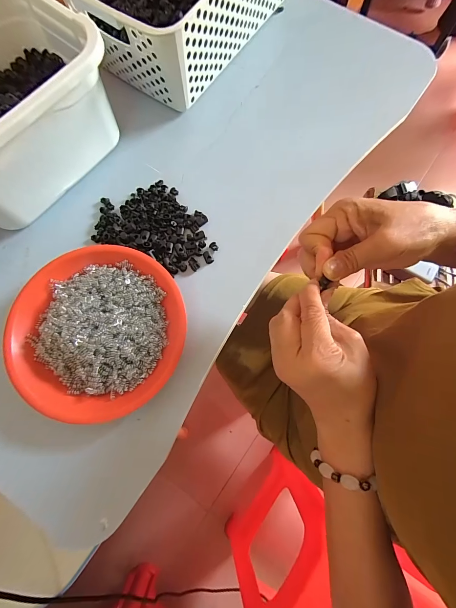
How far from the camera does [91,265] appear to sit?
334 mm

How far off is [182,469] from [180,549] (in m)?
0.243

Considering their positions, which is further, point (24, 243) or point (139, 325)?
point (24, 243)

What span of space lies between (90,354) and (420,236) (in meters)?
0.321

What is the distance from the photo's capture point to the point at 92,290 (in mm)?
319

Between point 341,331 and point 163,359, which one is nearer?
point 341,331

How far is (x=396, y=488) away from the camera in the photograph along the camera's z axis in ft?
0.556

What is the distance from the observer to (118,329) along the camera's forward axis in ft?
0.993

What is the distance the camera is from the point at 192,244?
0.359m

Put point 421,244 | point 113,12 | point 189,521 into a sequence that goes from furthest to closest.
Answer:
1. point 189,521
2. point 113,12
3. point 421,244

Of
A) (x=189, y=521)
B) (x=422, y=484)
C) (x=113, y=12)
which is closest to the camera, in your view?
(x=422, y=484)

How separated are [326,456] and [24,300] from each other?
1.176ft

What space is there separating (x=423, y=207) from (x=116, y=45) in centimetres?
40.3

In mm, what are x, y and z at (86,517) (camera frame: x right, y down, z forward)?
(-142, 214, 273)

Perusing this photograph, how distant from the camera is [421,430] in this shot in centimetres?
17.8

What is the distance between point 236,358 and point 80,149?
0.388 m

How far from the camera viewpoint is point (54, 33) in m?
0.335

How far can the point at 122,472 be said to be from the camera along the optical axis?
0.294 m

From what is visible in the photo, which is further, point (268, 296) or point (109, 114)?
point (268, 296)

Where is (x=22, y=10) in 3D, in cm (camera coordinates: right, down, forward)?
(-24.1, -34.2, 33.2)

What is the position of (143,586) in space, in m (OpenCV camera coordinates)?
(-0.247, 0.822, 0.789)

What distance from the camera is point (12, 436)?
0.299 meters

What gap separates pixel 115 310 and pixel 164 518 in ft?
3.005
